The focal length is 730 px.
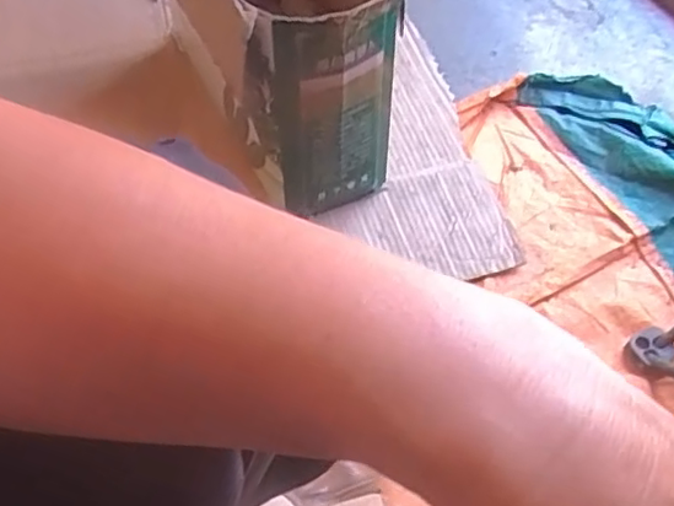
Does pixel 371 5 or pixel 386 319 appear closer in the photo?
pixel 386 319

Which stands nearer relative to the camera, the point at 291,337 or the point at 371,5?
the point at 291,337

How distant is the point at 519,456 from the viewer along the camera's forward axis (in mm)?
129

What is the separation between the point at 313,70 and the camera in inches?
25.93

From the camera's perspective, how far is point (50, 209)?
0.17 metres

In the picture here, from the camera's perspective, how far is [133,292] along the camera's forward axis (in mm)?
159

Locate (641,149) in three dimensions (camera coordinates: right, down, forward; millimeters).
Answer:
(371, -124, 876)

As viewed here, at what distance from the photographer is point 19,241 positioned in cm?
16.8

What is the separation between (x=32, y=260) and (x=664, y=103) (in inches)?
38.99

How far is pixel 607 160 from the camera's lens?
2.948ft

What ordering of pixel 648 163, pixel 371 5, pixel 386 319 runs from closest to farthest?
pixel 386 319, pixel 371 5, pixel 648 163

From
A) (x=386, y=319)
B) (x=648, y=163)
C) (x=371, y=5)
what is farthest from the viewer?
(x=648, y=163)

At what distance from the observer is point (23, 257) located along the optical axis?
0.17 m

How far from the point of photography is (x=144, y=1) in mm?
1033

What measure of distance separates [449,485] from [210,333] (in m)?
0.06

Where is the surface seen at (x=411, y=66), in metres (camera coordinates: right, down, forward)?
(0.100, -0.240, 0.970)

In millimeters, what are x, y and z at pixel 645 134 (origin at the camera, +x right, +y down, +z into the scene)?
(390, -148, 912)

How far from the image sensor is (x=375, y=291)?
0.481 ft

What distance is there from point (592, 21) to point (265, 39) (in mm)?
672

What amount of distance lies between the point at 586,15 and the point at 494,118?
30.9 cm

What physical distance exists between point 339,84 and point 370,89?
4.3 cm
